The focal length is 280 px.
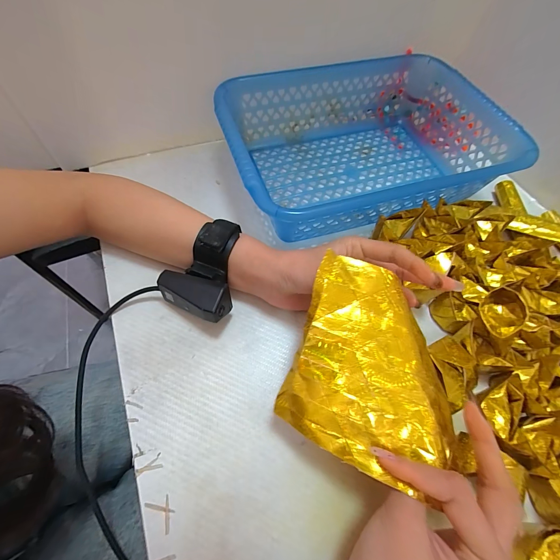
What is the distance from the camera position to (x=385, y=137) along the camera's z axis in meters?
0.438

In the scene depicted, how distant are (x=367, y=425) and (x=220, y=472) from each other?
0.125 meters

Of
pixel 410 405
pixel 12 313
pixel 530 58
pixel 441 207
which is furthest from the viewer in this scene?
pixel 12 313

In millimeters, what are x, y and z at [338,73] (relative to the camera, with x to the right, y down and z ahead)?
(79, -280, 382)

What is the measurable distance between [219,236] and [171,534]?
0.766 feet

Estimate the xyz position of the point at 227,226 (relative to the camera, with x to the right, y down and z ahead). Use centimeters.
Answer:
(-5.0, -5.1, 26.9)

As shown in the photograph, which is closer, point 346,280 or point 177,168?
point 346,280

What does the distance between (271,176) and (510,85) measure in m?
0.460

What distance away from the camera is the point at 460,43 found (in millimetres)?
452

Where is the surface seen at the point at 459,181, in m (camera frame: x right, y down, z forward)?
(0.182, -0.100, 0.285)

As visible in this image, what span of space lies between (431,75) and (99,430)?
63.4 cm

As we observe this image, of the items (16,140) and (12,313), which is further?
(12,313)

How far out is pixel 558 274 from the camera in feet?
0.991

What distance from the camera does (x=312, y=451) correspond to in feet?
0.777

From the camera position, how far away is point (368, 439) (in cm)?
18.7

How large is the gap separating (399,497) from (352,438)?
0.128 feet

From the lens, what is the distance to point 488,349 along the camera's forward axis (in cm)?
27.0

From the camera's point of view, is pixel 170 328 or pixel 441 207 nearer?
pixel 170 328

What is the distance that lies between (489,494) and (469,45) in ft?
1.987

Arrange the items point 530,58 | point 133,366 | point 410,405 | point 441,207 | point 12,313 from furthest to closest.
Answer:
point 12,313, point 530,58, point 441,207, point 133,366, point 410,405

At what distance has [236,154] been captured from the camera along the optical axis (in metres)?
0.286

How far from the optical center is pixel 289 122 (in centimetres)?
40.9

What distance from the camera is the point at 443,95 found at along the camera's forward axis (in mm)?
397
